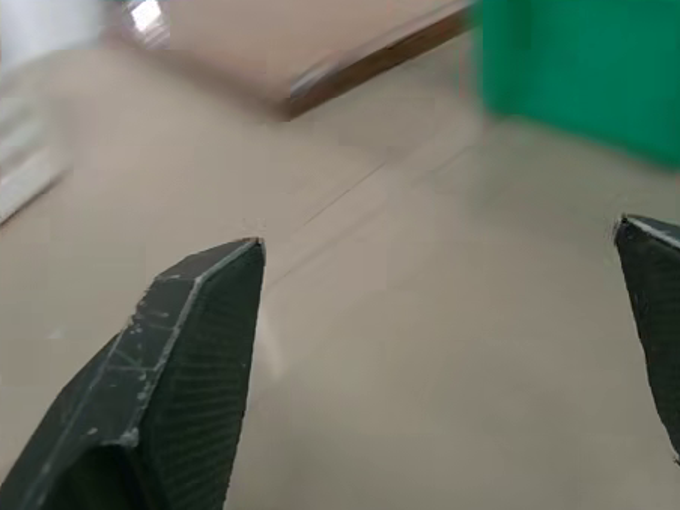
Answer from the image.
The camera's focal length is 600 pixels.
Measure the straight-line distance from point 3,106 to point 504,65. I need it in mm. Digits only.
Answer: 236
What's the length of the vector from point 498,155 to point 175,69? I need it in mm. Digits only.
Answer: 279
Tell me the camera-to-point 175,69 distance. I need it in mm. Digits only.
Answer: 442
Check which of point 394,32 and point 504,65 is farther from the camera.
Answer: point 394,32
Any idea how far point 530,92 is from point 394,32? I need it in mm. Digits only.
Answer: 136
